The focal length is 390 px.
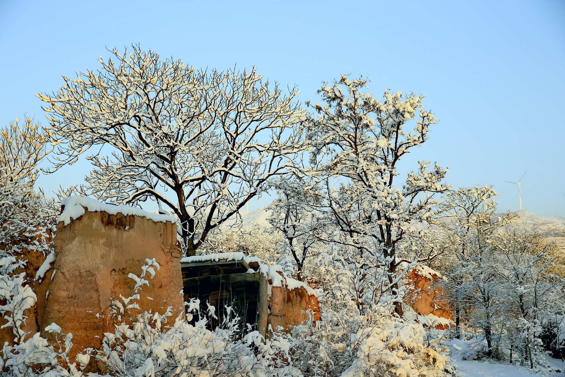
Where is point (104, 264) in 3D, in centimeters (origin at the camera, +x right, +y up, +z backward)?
(-270, -114, -591)

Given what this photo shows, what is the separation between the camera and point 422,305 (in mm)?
25094

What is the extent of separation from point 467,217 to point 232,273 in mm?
16794

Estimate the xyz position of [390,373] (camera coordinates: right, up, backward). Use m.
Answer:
(1.75, -2.98, -6.31)

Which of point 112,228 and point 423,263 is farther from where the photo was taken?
point 423,263

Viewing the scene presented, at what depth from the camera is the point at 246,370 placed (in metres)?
4.89

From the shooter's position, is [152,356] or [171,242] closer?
[152,356]

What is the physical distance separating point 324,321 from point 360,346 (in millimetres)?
1219

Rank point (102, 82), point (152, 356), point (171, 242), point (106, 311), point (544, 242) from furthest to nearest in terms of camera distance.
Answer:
point (544, 242) > point (102, 82) > point (171, 242) > point (106, 311) > point (152, 356)

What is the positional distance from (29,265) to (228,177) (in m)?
8.25

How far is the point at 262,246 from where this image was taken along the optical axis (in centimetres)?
3253

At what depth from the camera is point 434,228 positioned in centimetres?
2027

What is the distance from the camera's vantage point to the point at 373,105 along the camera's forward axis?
14719mm

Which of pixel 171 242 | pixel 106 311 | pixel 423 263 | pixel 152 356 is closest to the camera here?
pixel 152 356

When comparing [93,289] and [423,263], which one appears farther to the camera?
[423,263]

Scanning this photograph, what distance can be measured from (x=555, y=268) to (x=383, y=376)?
2339 cm

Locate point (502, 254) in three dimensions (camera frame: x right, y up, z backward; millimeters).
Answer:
(9079, -2717, -16109)

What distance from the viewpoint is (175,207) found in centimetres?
1473

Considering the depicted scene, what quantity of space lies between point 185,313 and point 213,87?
10141 mm

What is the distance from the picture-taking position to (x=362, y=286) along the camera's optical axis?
8.84m

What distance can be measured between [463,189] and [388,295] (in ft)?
42.8

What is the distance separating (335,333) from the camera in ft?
23.8

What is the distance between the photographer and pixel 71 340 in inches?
210
